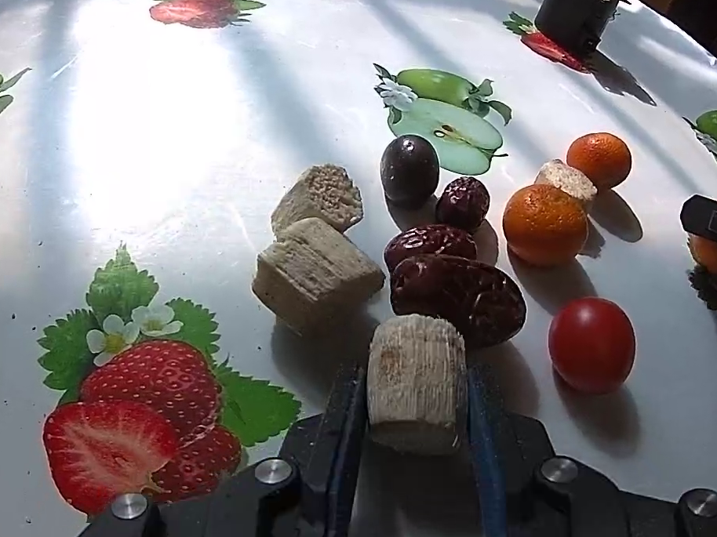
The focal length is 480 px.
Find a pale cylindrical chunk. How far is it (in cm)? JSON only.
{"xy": [416, 375], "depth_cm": 10.8}
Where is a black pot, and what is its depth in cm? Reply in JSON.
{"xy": [576, 8], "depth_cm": 33.6}
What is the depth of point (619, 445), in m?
0.144
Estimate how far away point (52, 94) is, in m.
0.173
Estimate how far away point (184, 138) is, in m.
0.177
